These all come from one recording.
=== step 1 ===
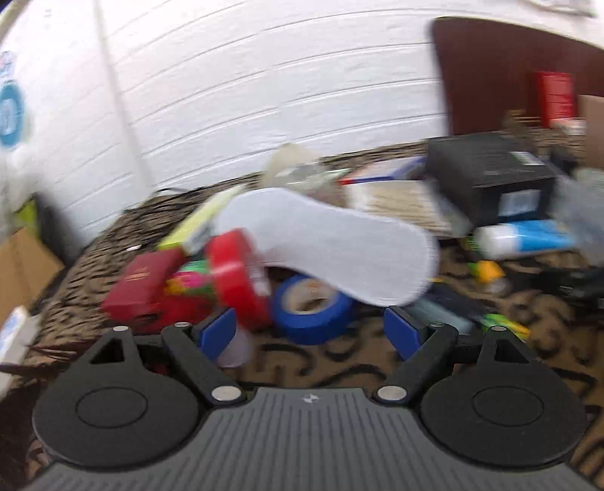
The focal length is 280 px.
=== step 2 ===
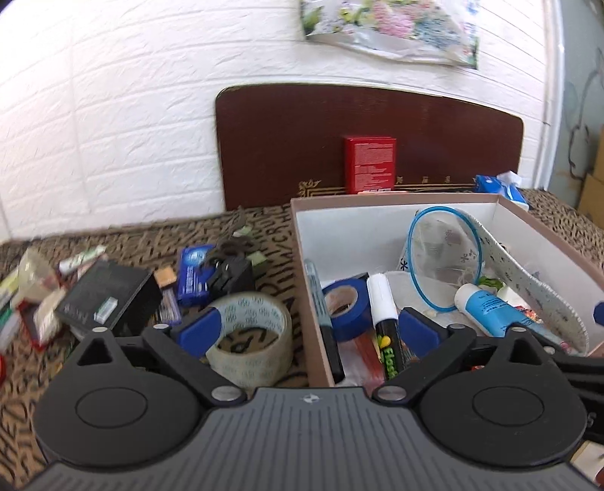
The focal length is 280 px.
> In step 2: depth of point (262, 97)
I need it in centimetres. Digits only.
43.5
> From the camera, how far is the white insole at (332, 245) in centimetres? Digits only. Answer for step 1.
19.9
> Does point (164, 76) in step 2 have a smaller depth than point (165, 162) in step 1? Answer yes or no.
Yes.
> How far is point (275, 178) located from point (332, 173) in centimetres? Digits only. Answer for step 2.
10.9
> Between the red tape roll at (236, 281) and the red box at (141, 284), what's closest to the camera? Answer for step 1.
red tape roll
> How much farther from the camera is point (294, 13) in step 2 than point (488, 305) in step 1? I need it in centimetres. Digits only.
22.5
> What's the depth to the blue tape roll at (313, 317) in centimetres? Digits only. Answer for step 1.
16.7
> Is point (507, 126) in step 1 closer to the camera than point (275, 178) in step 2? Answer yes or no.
Yes.
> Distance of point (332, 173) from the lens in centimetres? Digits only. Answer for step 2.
53.2
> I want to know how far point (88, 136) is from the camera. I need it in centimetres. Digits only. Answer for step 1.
45.6
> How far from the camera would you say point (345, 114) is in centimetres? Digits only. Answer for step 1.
48.5
